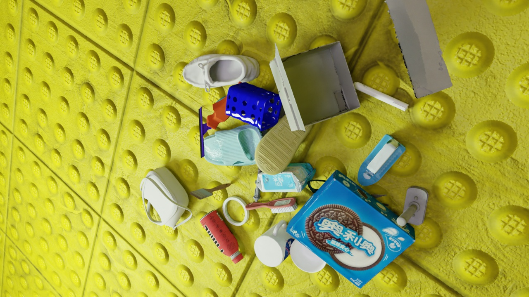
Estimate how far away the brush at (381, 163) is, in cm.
86.6
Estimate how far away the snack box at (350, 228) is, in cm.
91.4
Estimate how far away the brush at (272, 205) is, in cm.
107.8
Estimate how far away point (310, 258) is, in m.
0.999
